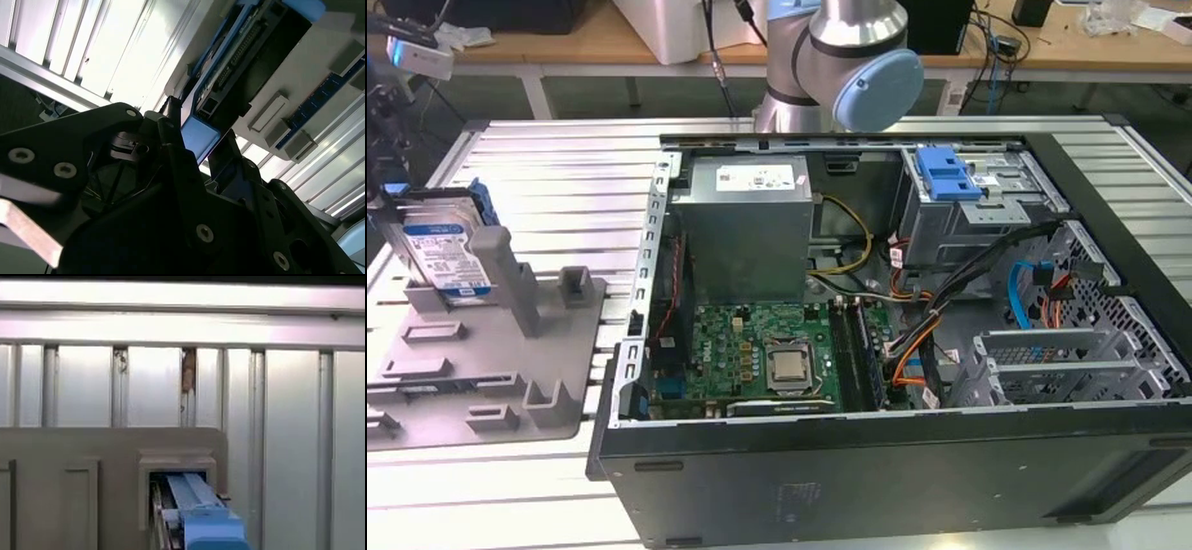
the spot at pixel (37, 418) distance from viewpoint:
29.2 cm.
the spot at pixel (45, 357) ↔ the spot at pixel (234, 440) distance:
12.0 cm.
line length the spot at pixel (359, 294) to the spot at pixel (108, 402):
15.9 cm.
